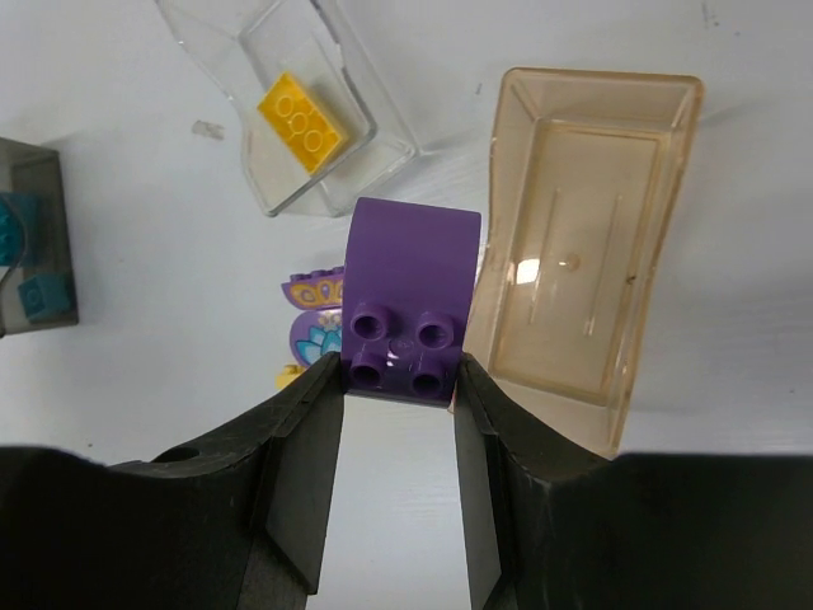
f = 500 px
> With +z pointing forward from the camera, does the purple lego at x=410, y=261 have the lesser z coordinate compared with the yellow lego at x=311, y=136?
a: yes
b: no
a
> If this image were a map with north pointing up, which of the yellow lego at x=311, y=136 or the purple lego at x=410, y=261 would lie further north?
a: the purple lego
b: the yellow lego
b
